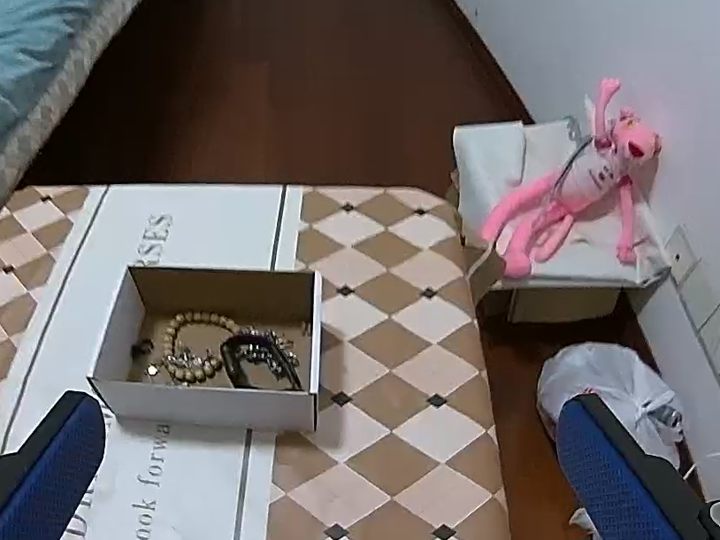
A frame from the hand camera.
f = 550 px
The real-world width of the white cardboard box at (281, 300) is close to 0.139m.
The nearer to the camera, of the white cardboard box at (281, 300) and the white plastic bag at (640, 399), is the white cardboard box.
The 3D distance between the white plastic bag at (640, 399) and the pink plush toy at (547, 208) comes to 0.400m.
